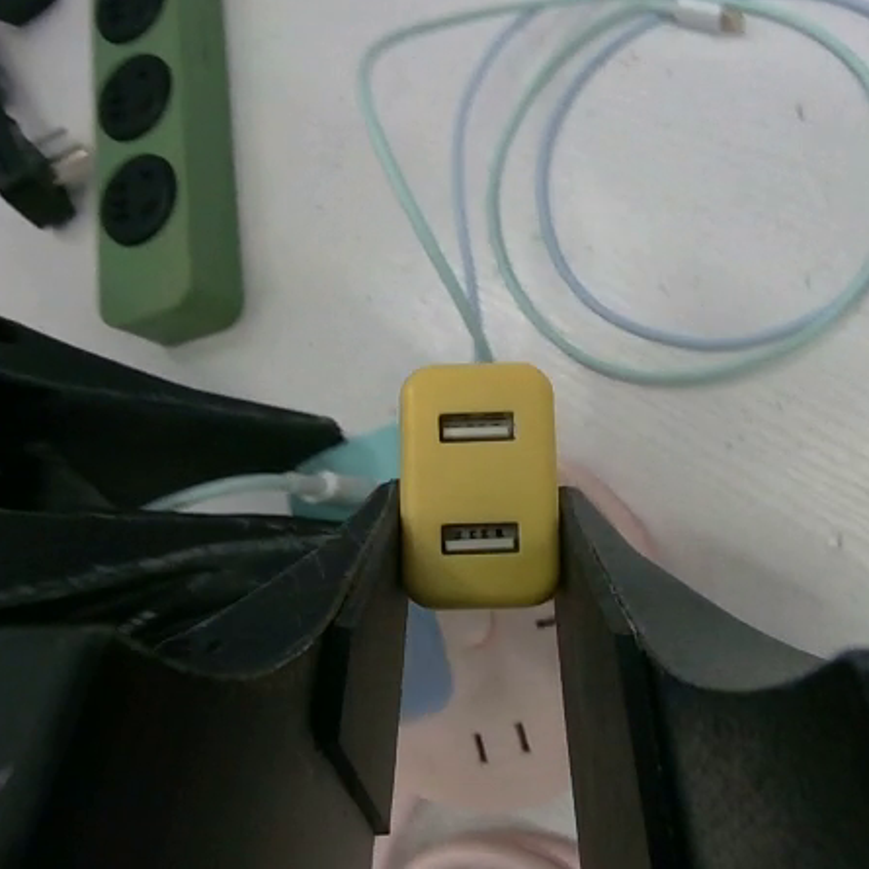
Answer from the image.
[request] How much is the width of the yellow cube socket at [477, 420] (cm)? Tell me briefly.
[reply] About 2.5 centimetres, judging by the image.
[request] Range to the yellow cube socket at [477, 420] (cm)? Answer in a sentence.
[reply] I'd say 12.4 centimetres.
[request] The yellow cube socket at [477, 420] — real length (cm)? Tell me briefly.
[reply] 3.8 centimetres.
